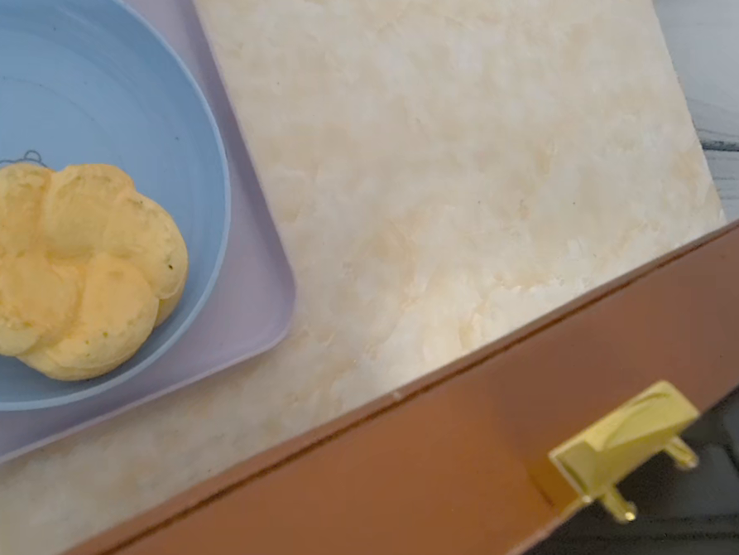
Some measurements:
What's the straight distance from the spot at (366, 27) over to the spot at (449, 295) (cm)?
about 17.6 centimeters

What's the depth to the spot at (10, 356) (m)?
about 0.212 meters

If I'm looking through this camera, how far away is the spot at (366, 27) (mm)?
about 397 millimeters

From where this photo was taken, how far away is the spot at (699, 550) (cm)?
about 9.7 centimeters

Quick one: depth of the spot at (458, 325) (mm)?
about 383 millimeters

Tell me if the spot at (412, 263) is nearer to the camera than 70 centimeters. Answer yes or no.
yes

